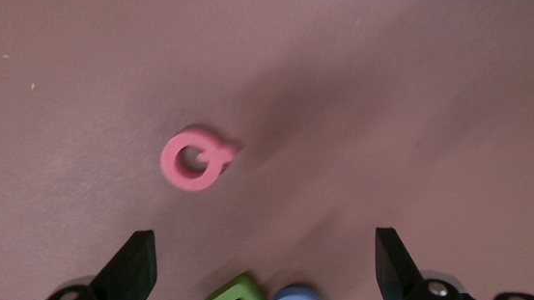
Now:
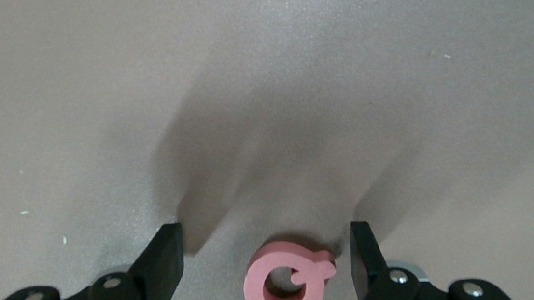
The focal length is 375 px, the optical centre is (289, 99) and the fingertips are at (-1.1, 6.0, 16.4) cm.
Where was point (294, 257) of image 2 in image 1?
[205, 140]
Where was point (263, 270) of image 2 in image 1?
[180, 143]
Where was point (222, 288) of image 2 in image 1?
[146, 153]
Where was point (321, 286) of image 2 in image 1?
[219, 166]
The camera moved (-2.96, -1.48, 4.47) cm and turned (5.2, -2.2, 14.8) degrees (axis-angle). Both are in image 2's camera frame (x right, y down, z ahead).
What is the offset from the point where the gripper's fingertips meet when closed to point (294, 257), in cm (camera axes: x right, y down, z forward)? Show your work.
Match in image 1: (205, 140)
Lens distortion: small
With the camera's turn undone = (205, 140) rotated by (-5.2, 2.2, -14.8) degrees = (236, 193)
Parallax in y = 193 - 257 = -64 px
Pixels from centre = 193 - 99 = 94 px
Depth = (focal length * move down - pixels from centre * move ahead) / parallax = (375 * (-1.48) - 94 * 4.47) / (-64) = (-555 - 420.18) / (-64) = -975.18 / (-64) = 15.2 cm
Right of the camera = (x - centre x) * depth / focal length = (294 - 289) * 15.2 / 375 = 0.2 cm
Down from the camera = (y - centre y) * depth / focal length = (257 - 99) * 15.2 / 375 = 6.4 cm
From the fingertips = (right, down, depth) - fingertips = (0.2, 6.4, 15.2) - (-1.1, 6.0, 16.4) = (1.3, 0.4, -1.2) cm
Between the fingers? yes
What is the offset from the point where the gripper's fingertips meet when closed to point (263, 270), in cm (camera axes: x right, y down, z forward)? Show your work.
Match in image 1: (180, 143)
Lens distortion: small
With the camera's turn undone = (180, 143) rotated by (-5.2, 2.2, -14.8) degrees = (213, 202)
Parallax in y = 202 - 270 = -68 px
Pixels from centre = 202 - 99 = 103 px
Depth = (focal length * move down - pixels from centre * move ahead) / parallax = (375 * (-1.48) - 103 * 4.47) / (-68) = (-555 - 460.41) / (-68) = -1015.41 / (-68) = 14.9 cm
Right of the camera = (x - centre x) * depth / focal length = (263 - 289) * 14.9 / 375 = -1.0 cm
Down from the camera = (y - centre y) * depth / focal length = (270 - 99) * 14.9 / 375 = 6.8 cm
From the fingertips = (right, down, depth) - fingertips = (-1.0, 6.8, 14.9) - (-1.1, 6.0, 16.4) = (0.1, 0.8, -1.5) cm
Between the fingers? yes
